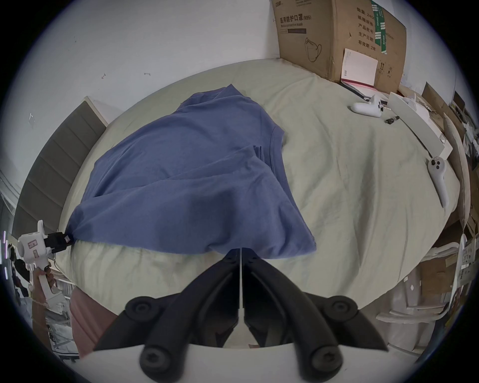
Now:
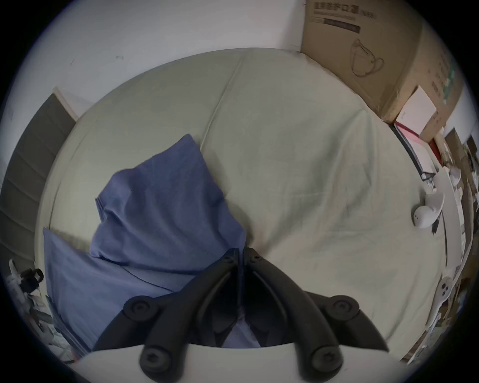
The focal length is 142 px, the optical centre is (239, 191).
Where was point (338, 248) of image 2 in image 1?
[288, 109]
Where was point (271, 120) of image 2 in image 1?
[256, 87]
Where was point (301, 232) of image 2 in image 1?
[269, 106]
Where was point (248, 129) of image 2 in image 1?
[246, 90]
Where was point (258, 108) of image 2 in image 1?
[250, 85]
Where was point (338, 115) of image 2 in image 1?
[292, 81]
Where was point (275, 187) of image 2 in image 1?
[257, 100]
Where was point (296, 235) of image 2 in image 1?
[267, 107]
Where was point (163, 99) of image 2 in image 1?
[199, 90]
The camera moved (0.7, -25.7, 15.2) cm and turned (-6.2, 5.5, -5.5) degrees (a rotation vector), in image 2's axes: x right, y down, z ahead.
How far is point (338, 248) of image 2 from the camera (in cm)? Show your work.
Same point in image 1: (288, 109)
Lens distortion: too large to triangulate
Depth by eye ≈ 10.7 cm
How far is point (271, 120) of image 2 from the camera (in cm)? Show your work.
Same point in image 1: (256, 87)
Lens distortion: too large to triangulate
Depth by eye ≈ 17.5 cm
